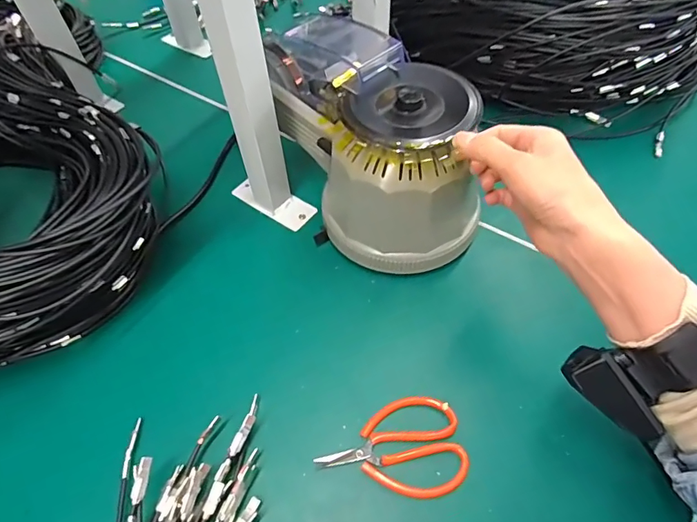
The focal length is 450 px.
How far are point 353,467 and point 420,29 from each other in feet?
1.786

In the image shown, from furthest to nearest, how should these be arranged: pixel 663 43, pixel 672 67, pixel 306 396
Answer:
pixel 672 67
pixel 663 43
pixel 306 396

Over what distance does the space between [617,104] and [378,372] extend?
1.571 ft

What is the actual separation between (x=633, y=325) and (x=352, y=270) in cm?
24.8

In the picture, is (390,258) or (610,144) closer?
(390,258)

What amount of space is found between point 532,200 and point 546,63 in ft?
1.008

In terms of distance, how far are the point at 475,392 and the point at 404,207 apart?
0.170 m

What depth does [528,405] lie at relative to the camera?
372mm

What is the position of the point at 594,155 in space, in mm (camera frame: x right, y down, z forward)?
(312, -133, 572)

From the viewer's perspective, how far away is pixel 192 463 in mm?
345

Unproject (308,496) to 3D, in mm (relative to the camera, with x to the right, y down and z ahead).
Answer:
(-30, 181, 338)

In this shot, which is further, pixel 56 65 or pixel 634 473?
pixel 56 65

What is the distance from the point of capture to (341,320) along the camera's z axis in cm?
42.8

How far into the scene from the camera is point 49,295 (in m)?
0.342

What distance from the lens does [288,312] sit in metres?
0.436

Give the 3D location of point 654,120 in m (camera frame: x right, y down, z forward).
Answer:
(0.392, -0.179, 0.578)

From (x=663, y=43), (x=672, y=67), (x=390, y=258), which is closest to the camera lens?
(x=390, y=258)

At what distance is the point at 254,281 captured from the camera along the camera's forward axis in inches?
17.99

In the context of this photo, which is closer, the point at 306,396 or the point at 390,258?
the point at 306,396

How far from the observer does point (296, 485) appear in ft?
1.123

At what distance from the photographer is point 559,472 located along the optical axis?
341mm

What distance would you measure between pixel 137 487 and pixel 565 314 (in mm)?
375

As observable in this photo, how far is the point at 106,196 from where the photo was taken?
37.1cm
